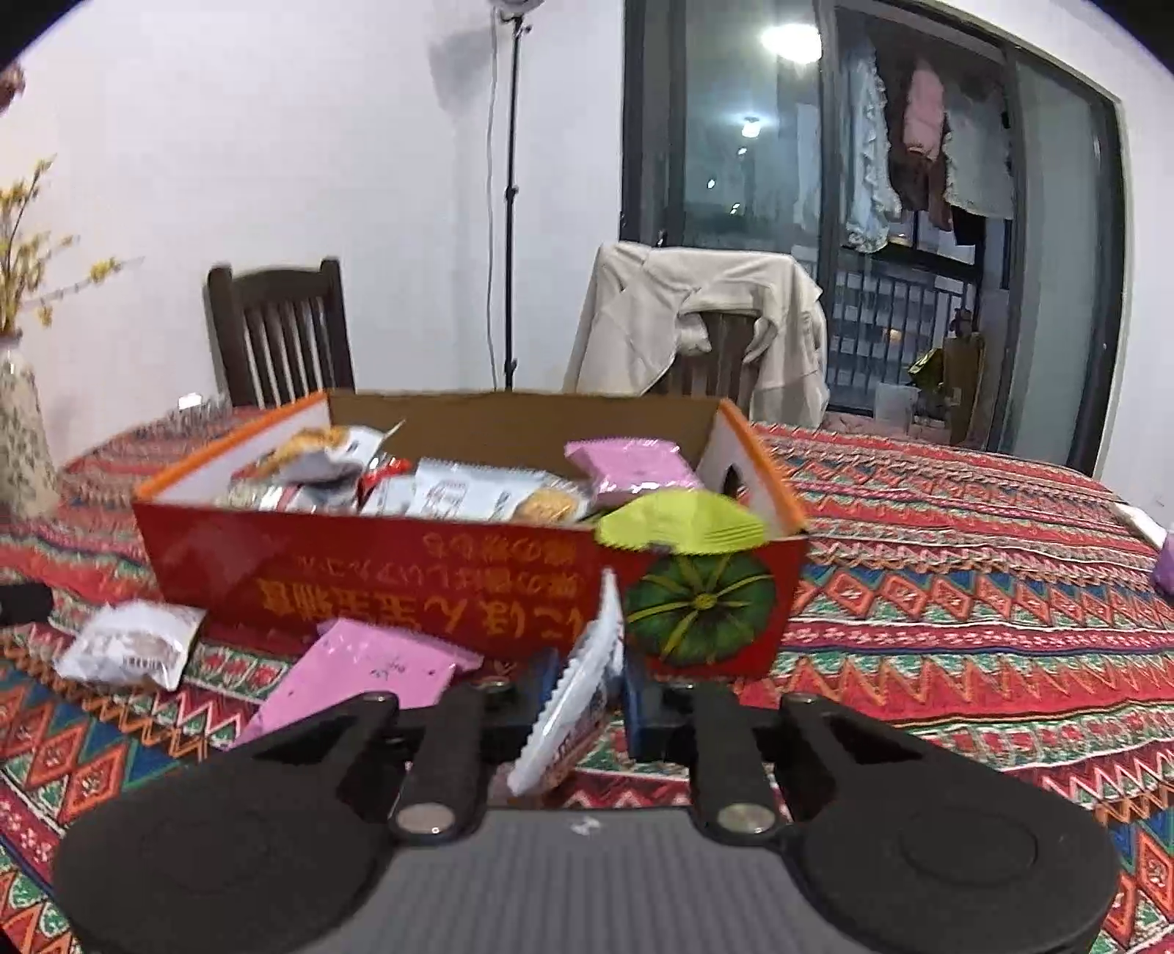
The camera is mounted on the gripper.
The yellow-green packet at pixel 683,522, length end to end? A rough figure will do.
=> I'd guess 0.06 metres.
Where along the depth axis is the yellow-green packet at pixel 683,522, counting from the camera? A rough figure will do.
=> 0.19 metres from the camera.
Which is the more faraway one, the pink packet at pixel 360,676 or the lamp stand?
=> That's the lamp stand.
